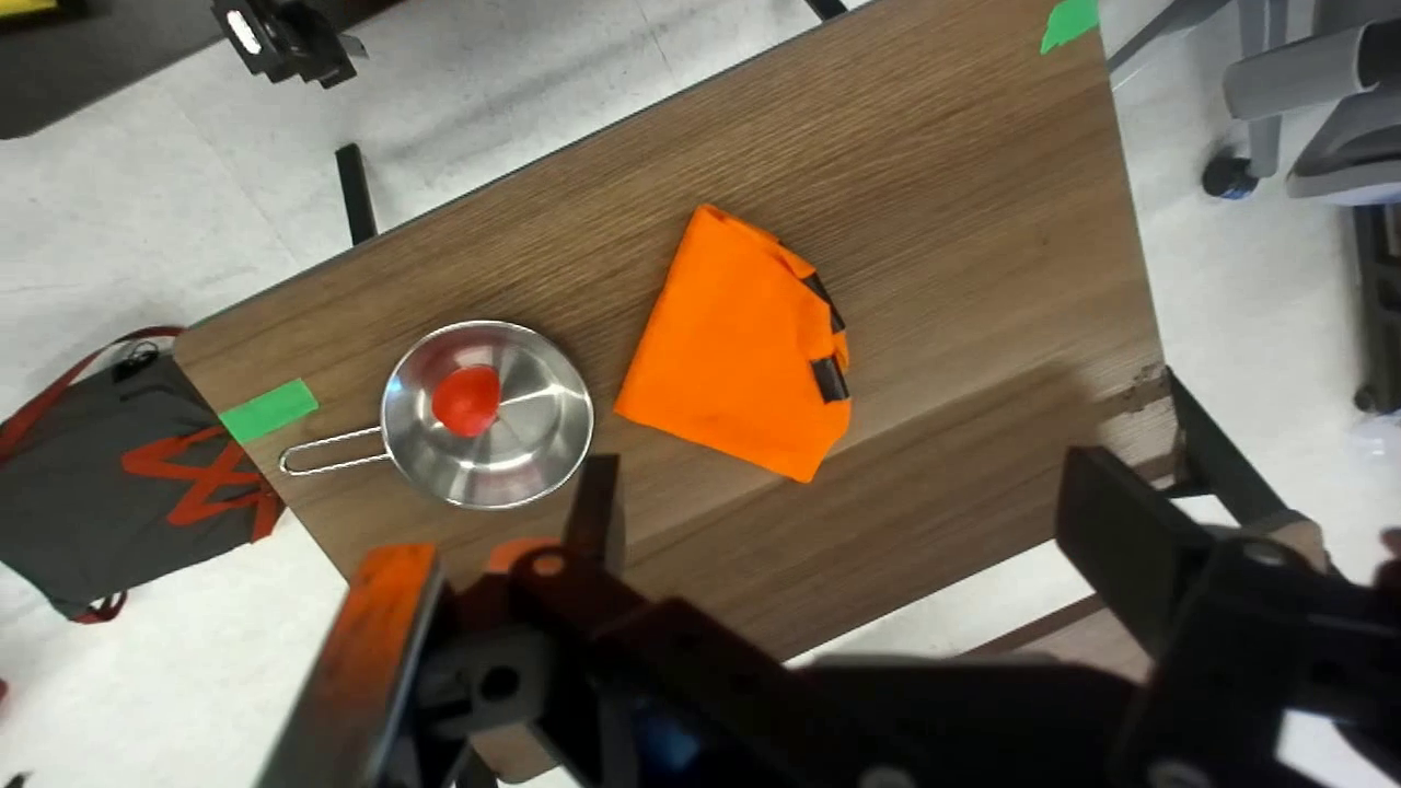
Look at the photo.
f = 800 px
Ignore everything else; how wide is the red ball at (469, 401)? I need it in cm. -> Roughly 4.3 cm
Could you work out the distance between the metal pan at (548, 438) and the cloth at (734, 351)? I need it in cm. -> Roughly 14.6 cm
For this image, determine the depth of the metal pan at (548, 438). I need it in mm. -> Roughly 571 mm
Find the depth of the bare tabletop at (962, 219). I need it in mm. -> Roughly 560 mm
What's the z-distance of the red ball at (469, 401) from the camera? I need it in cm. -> Roughly 51.8 cm
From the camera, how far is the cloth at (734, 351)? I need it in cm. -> Roughly 56.4 cm
